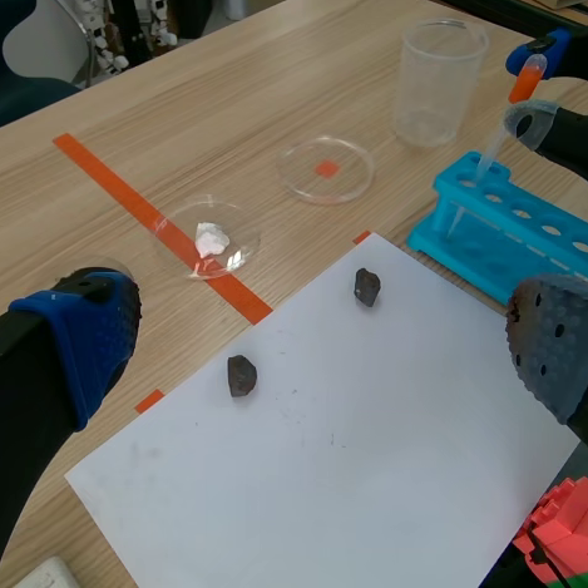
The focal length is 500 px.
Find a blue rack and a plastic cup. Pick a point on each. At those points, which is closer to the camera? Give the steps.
Blue rack: at (508, 225), depth ≈ 33.1 cm
Plastic cup: at (439, 104), depth ≈ 45.4 cm
Comparison: 33.1 < 45.4
Closer: blue rack
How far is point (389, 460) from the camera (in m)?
0.305
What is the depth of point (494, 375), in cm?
33.9
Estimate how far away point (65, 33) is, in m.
1.748
